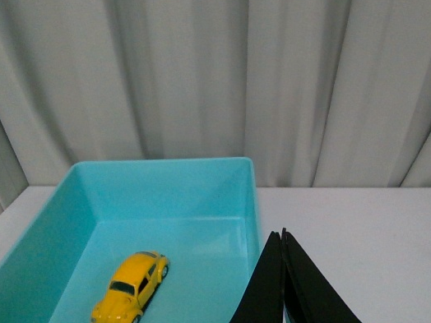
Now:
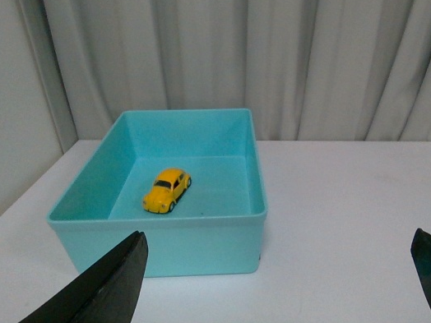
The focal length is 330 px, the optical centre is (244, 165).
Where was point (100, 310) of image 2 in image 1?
on the gripper
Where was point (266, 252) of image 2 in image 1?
hidden
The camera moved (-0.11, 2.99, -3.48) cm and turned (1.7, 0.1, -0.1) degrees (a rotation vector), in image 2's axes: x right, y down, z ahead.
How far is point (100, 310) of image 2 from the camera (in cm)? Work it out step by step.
Same point in image 1: it moves with the camera, so can't triangulate
Depth ~ 7.4 cm
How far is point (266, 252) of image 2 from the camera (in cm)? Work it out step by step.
Same point in image 1: hidden, so can't triangulate
Depth ~ 43.6 cm
